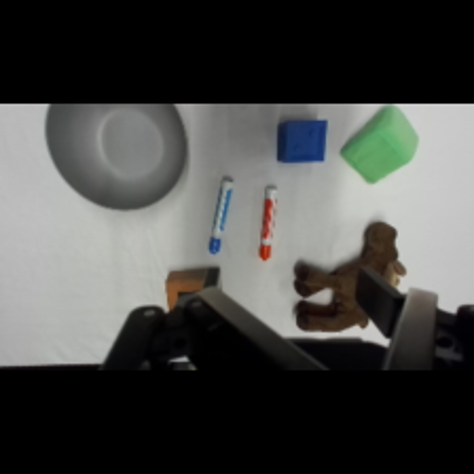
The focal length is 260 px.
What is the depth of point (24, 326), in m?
0.47
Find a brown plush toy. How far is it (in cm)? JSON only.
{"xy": [343, 280], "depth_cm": 45.1}
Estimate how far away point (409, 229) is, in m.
0.47
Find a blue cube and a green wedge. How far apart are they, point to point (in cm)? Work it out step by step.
Blue cube: at (301, 140), depth ~ 36.0 cm
Green wedge: at (379, 144), depth ~ 38.4 cm
Difference across the image ~ 12.3 cm
Depth difference = 38.4 - 36.0 = 2.4 cm
Total distance = sqrt(difference across the image**2 + depth difference**2) = sqrt(12.3**2 + 2.4**2) = 12.5 cm
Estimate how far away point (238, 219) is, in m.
0.44
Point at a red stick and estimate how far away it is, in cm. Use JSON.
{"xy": [267, 223], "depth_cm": 42.9}
